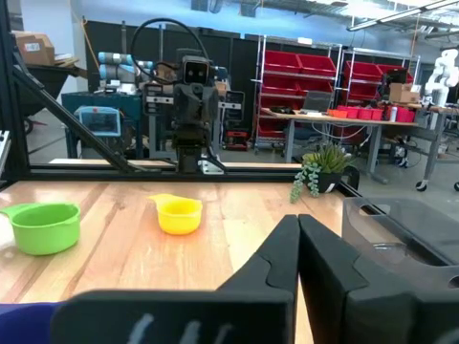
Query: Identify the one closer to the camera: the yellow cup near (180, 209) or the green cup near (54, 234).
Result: the green cup
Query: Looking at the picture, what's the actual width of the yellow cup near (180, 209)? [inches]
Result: 2.6 inches
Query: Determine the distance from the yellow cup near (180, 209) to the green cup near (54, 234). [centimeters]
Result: 17.5 centimeters
